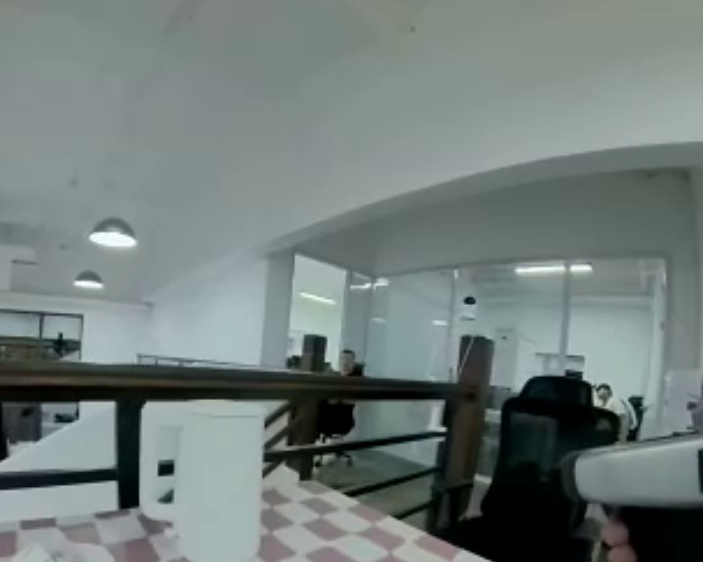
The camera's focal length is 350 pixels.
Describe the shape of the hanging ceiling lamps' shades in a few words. Rounded domes
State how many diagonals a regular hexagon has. A regular hexagon has nine diagonals.
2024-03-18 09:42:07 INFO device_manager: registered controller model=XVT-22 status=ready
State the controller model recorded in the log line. The controller model recorded is XVT-22.
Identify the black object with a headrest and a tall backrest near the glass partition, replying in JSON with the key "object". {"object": "office chair"}
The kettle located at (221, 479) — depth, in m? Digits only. 0.42
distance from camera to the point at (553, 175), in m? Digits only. 1.87
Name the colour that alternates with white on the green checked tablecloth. It's dusty pink or red, not green.
